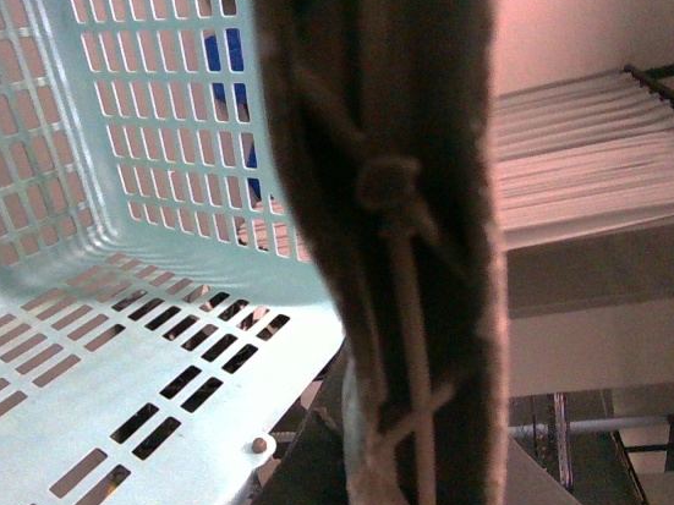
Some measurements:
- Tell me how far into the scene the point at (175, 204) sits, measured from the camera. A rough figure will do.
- 33 centimeters or so.
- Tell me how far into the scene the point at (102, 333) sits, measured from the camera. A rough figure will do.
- 28 centimeters or so.
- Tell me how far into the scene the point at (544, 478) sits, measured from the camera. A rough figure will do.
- 7 centimeters or so.
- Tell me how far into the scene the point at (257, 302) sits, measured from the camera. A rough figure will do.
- 29 centimeters or so.
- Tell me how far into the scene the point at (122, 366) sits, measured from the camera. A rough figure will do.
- 26 centimeters or so.
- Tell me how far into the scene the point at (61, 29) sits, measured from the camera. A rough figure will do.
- 30 centimeters or so.
